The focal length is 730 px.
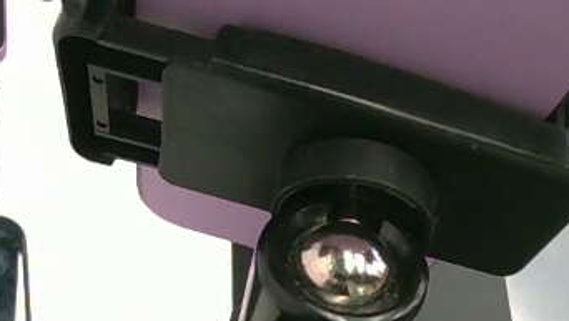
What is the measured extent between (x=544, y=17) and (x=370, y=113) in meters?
0.025

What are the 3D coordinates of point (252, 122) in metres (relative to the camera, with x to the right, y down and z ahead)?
(-0.004, -0.005, 0.102)

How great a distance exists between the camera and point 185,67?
0.097 metres

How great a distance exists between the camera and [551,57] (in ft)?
0.313

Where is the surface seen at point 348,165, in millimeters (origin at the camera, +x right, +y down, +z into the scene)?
(9, 1, 98)

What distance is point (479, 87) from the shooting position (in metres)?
0.101

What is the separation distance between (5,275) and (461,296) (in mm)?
220

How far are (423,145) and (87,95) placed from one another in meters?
0.048

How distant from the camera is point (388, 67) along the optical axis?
0.101 m

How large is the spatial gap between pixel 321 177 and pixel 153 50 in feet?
0.090

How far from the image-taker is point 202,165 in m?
0.111

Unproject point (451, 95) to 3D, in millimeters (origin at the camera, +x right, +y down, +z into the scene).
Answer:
(23, -9, 101)

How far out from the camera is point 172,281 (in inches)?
12.86

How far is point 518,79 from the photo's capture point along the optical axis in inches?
3.88

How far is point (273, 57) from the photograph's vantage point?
99mm

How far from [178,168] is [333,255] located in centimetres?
2.9

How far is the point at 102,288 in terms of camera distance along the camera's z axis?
316mm

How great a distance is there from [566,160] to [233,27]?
49mm
